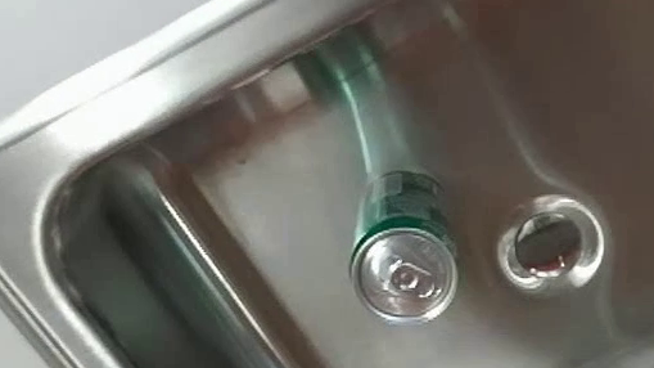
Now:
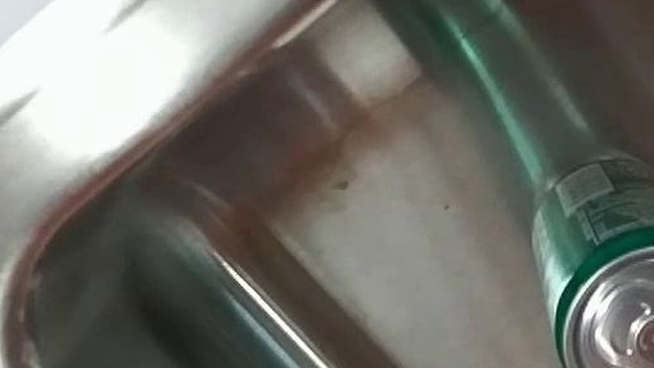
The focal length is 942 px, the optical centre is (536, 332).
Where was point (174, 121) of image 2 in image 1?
[157, 125]
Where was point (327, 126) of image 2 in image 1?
[239, 123]
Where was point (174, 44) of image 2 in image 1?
[173, 83]
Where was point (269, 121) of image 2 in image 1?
[203, 115]
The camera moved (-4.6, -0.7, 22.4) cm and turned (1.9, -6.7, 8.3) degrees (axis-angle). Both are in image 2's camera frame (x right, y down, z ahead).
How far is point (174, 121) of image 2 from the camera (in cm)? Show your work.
Same point in image 1: (157, 125)
Lens distortion: small
With the camera's turn undone = (157, 125) rotated by (-1.9, 6.7, -8.3) degrees = (259, 211)
Shift in y = 211 - 121 = 90 px
Pixels from centre = 211 - 332 = -121 px
Depth = (focal length * move down - pixels from centre * move ahead) / shift = (942 * (-0.7) - (-121) * 22.4) / 90 = (-659.4 - (-2710.4)) / 90 = 2051 / 90 = 22.8 cm
